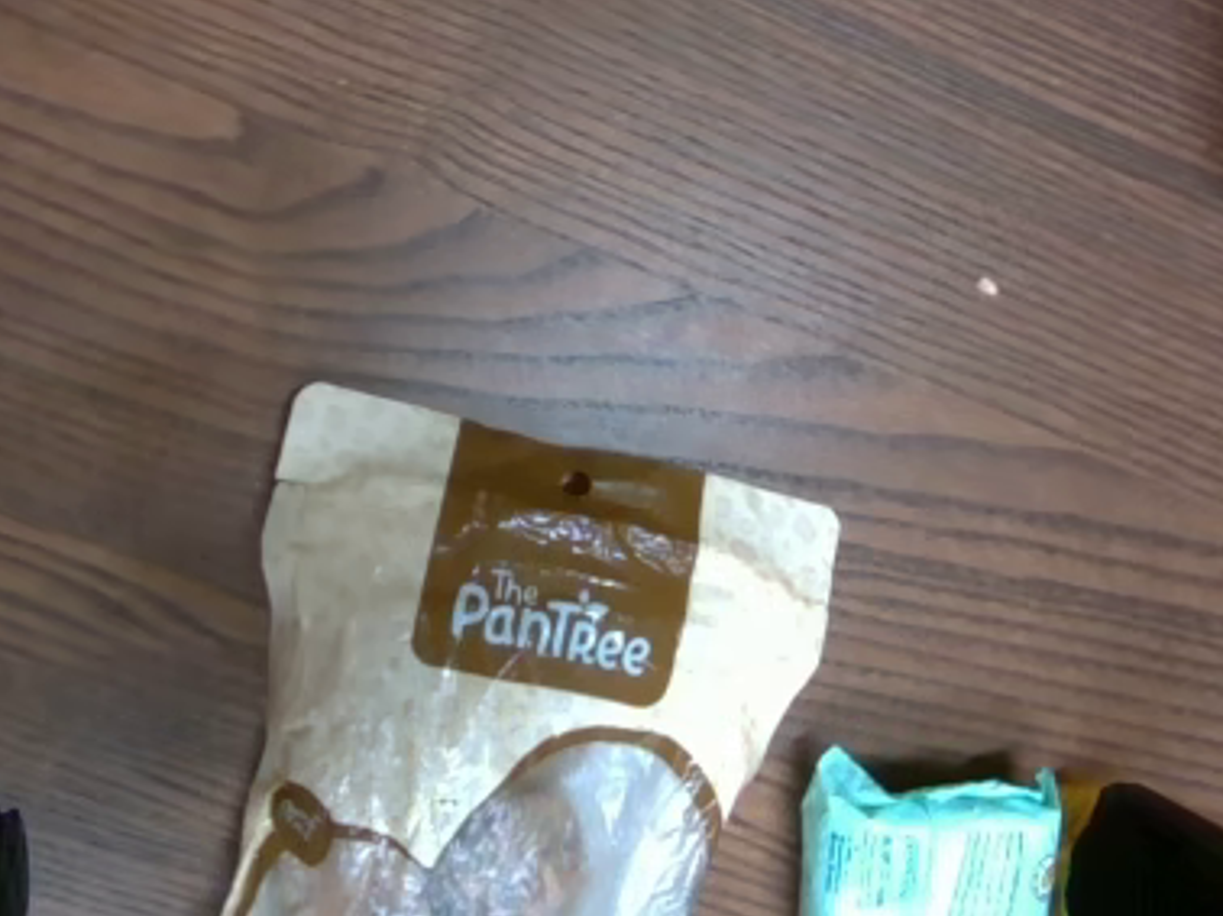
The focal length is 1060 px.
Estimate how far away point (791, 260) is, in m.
0.303
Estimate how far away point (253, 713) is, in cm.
29.2
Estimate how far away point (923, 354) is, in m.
0.310
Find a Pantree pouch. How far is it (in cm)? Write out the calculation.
Pixel: (551, 603)
Endpoints: (271, 722), (725, 808)
Size in the image = √((725 - 271)² + (808 - 722)²) = 462 px
Physical size ≈ 12.6 cm
Depth = focal length · physical size / size in the image = 1060 · 12.6 / 462 = 28.9 cm
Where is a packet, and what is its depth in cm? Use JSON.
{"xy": [933, 862], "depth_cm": 28.9}
